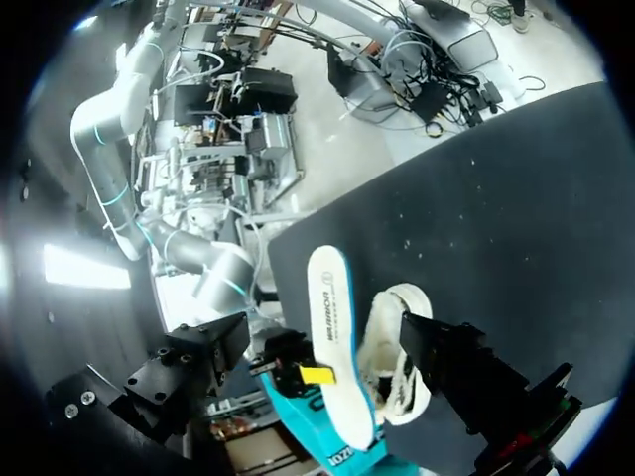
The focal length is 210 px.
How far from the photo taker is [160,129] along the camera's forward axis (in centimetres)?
361.4

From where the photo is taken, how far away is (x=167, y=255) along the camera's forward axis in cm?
42.1

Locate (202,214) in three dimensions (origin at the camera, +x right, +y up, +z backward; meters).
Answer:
(-2.807, 0.679, -4.286)

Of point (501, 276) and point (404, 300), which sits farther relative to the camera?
point (404, 300)

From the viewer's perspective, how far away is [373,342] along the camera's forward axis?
280 mm

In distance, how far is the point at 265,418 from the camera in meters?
2.832

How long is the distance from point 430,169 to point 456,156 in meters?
0.041

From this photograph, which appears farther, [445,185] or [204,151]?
[204,151]

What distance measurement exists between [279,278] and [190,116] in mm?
2041

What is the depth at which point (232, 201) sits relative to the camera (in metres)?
3.157

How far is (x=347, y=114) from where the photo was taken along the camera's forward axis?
125.9cm

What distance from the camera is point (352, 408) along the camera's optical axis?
17.1 centimetres

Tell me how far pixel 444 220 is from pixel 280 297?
0.615 m

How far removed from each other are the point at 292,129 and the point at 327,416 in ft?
7.214

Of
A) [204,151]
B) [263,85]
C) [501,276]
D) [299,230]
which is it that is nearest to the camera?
[501,276]

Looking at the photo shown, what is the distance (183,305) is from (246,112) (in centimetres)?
416.7

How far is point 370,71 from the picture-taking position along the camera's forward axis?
27.05 inches

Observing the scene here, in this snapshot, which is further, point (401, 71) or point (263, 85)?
point (263, 85)

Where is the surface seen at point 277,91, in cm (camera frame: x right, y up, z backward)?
(-44.6, 147.2, -160.4)

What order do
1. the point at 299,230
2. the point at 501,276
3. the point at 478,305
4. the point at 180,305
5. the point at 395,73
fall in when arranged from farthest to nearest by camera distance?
the point at 180,305 > the point at 395,73 > the point at 299,230 > the point at 478,305 > the point at 501,276

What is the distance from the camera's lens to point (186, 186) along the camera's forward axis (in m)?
3.266

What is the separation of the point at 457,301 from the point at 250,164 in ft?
7.724

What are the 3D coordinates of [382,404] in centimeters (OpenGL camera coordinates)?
(9.3, -25.2, -24.9)
